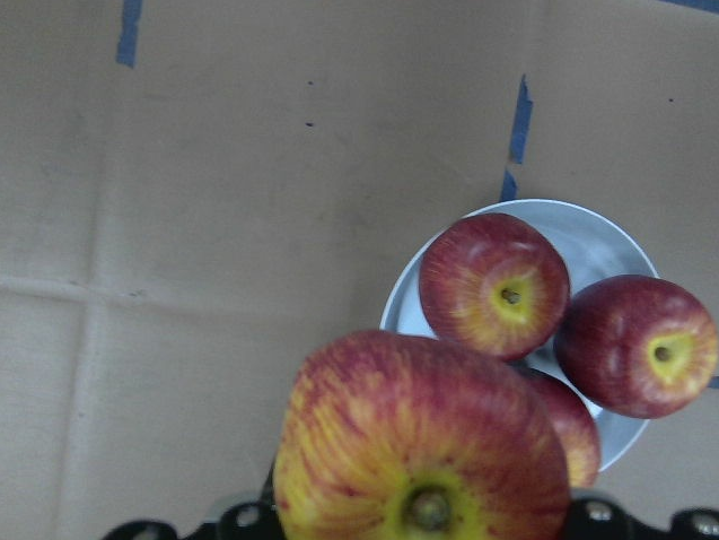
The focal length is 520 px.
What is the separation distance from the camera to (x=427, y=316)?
28.1 centimetres

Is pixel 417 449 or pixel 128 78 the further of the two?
pixel 128 78

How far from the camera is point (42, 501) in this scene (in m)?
0.316

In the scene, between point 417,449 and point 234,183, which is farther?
point 234,183

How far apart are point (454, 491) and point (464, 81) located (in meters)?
0.269

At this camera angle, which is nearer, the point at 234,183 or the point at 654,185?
the point at 234,183

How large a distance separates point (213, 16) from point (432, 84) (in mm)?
132

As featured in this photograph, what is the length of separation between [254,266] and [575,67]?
23.1cm

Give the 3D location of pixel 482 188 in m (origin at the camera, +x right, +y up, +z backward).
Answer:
(0.076, 0.050, -0.323)

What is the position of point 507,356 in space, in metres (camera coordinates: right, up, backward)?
(0.074, -0.043, -0.262)

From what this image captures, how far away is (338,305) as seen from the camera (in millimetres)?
321

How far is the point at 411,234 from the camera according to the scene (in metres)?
0.322

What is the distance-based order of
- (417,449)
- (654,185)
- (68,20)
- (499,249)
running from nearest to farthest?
(417,449) < (499,249) < (68,20) < (654,185)

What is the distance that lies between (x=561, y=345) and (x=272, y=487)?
0.224 m

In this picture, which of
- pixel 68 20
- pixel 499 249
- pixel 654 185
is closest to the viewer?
pixel 499 249

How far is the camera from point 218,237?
311mm

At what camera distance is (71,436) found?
314 millimetres

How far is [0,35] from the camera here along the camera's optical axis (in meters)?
0.288

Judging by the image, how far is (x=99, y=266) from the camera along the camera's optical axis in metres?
0.306

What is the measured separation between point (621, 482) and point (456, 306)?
0.204m

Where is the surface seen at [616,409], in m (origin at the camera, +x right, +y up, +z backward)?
(0.137, -0.075, -0.279)

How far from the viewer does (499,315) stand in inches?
10.07

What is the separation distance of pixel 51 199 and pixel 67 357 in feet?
0.304
